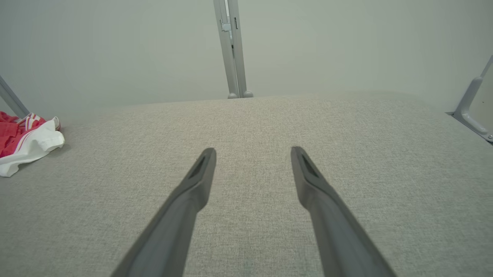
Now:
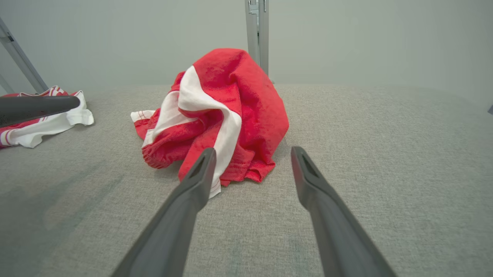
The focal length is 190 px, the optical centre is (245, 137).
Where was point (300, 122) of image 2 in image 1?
[262, 135]
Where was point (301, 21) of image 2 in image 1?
[271, 36]
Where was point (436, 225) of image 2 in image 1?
[373, 224]
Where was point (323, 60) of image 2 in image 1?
[295, 71]
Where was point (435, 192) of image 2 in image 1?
[376, 193]
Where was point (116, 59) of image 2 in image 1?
[96, 81]
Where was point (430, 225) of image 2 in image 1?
[368, 224]
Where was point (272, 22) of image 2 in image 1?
[244, 38]
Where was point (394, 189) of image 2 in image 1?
[339, 193]
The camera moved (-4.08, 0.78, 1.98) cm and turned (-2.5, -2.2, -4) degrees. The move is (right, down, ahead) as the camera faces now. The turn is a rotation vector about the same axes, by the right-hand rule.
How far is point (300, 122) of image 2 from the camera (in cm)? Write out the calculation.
In image 1: (262, 135)
Lens distortion: small
Corrected for the turn = (262, 135) rotated by (2.5, 2.2, 4) degrees = (270, 128)
Disparity in x = 270 - 300 = -30 px
Pixels from centre = 270 - 245 = 25 px
Depth = (focal length * move right - pixels from centre * move ahead) / disparity = (190 * (-4.08) - 25 * 1.98) / (-30) = (-775.2 - 49.5) / (-30) = -824.7 / (-30) = 27.5 cm
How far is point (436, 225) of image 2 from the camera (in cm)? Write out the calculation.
In image 1: (373, 224)
Lens distortion: too large to triangulate
Depth: about 15.2 cm
